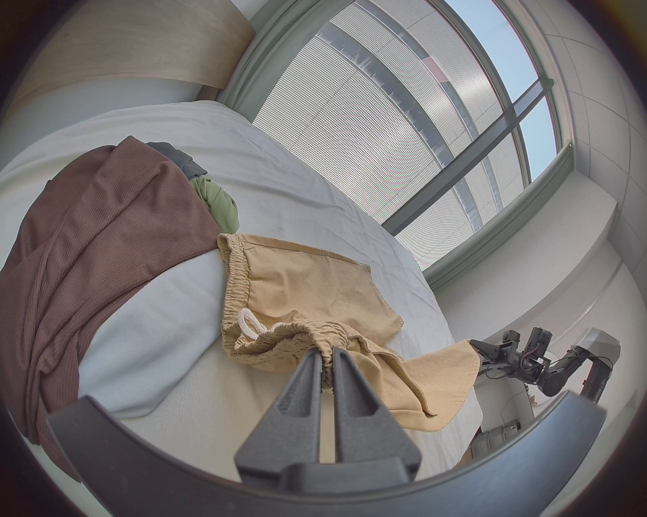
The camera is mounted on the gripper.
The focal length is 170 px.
Prompt: Is the camera closer to the surface at 165,288 than to the surface at 363,202? Yes or no?
Response: Yes.

Prompt: Work out how far the surface at 345,143 is from the camera's viewpoint. Answer in a sentence.
Response: The camera's distance to the surface at 345,143 comes out to 104.2 centimeters.

Prompt: the depth at the surface at 316,272? Answer in a sentence.
Response: The camera is separated from the surface at 316,272 by 37.5 centimeters.

Prompt: Range to the surface at 393,201? Answer in a sentence.
Response: The surface at 393,201 is at a depth of 136.3 centimeters.

Prompt: camera to the surface at 403,136 distance pls
Answer in a sentence.
Response: The range from the camera to the surface at 403,136 is 101.4 centimeters.

Prompt: What's the as-the-crow-flies distance from the surface at 165,288 to the surface at 393,201? Answer in a sentence.
Response: The estimated distance from the surface at 393,201 to the surface at 165,288 is 152.3 centimeters.

Prompt: At what distance from the camera does the surface at 360,278 appear? Answer in a sentence.
Response: From the lens, the surface at 360,278 is about 50.6 centimeters away.

